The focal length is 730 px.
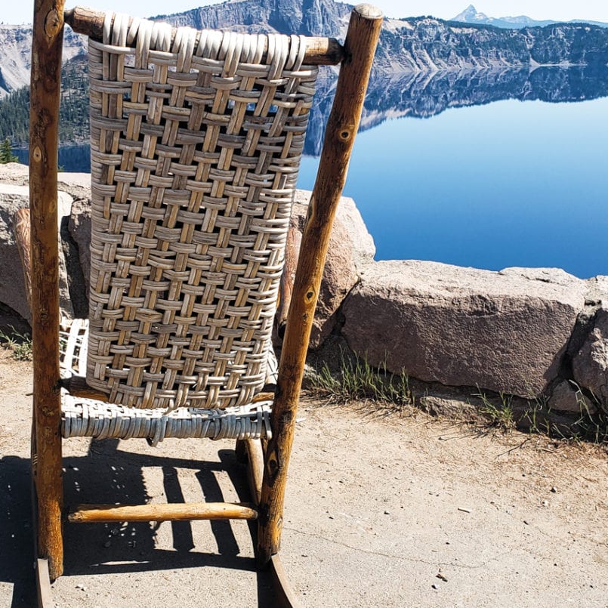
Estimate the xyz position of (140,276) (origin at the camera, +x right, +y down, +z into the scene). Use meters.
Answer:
(-0.35, -0.06, 1.59)

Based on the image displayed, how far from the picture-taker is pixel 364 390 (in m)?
3.19

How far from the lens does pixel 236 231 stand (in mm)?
1589

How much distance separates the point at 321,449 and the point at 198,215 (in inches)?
61.3

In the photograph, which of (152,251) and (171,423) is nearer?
(152,251)

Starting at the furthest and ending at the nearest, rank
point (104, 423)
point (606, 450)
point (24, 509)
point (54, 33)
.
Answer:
point (606, 450) > point (24, 509) > point (104, 423) > point (54, 33)

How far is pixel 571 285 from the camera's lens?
2.99m

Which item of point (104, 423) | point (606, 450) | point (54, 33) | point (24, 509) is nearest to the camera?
point (54, 33)

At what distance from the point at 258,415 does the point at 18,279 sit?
2.07 meters

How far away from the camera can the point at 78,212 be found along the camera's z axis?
3390 mm

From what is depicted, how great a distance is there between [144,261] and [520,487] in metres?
1.71

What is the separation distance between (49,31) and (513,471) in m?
2.16

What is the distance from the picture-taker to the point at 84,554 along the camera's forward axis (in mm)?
2156

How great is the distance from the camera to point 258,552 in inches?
83.3

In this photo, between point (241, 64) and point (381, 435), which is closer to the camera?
point (241, 64)

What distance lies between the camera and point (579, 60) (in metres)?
14.4

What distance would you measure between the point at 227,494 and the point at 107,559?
525mm

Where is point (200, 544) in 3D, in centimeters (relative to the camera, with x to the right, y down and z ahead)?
(-32, 74, 225)

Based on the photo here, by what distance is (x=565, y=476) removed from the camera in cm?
268

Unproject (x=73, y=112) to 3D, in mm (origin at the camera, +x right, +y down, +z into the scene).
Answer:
(-689, -575, 2233)

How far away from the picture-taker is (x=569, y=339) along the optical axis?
288 cm

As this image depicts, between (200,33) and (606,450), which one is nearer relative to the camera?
(200,33)

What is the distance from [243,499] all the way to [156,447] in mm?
477
